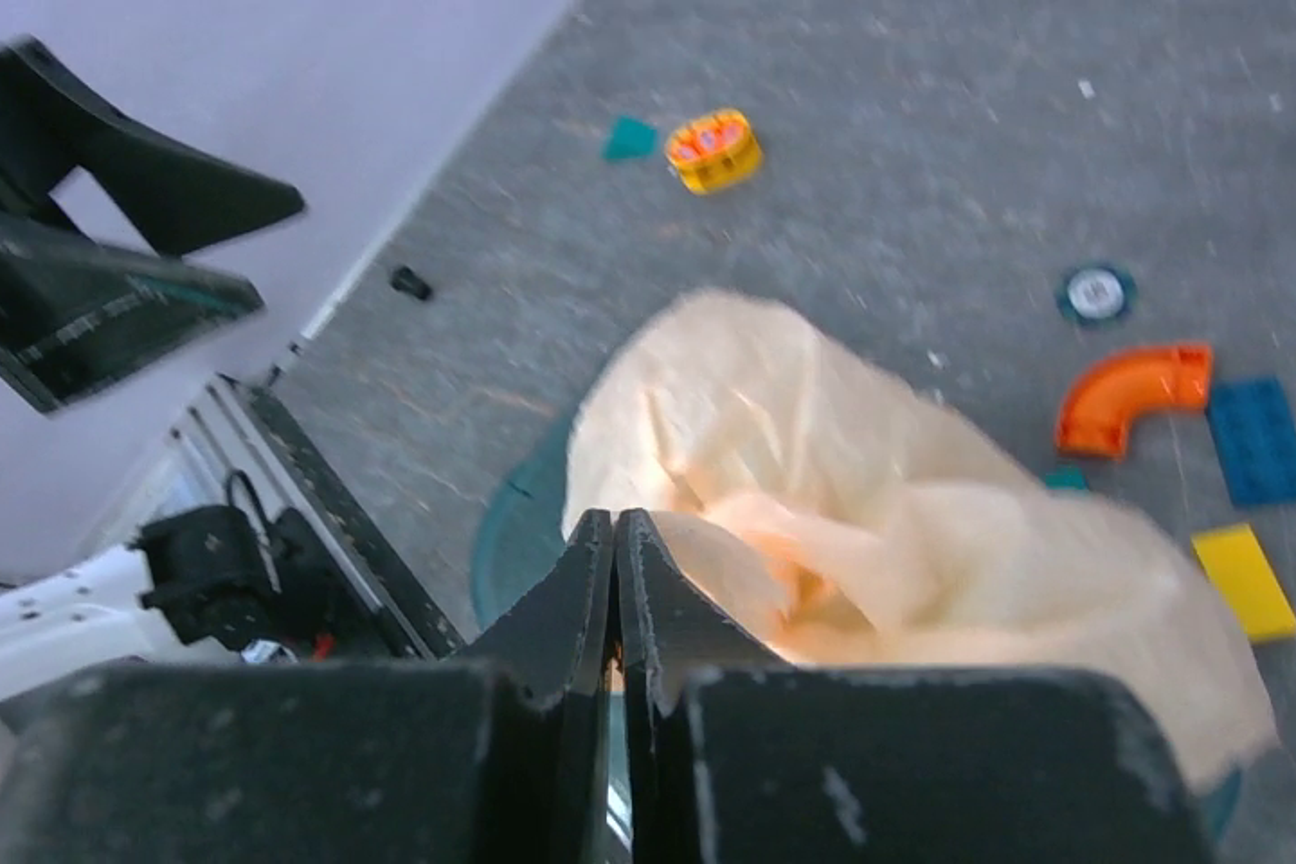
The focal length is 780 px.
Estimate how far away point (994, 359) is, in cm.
46.3
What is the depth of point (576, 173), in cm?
66.8
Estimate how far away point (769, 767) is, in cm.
3.1
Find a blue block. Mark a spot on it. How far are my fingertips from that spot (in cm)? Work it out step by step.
Where the fingertips would meet: pixel (618, 524), depth ~ 14.9 cm
Blue block: pixel (1260, 454), depth ~ 38.1 cm
Forward = object depth - fingertip depth = 38.1 - 14.9 = 23.2 cm
Right of the fingertips ~ 31.6 cm
Down from the fingertips ~ -0.7 cm
Straight-line distance = sqrt(forward**2 + right**2 + down**2) = sqrt(23.2**2 + 31.6**2 + (-0.7)**2) = 39.2 cm
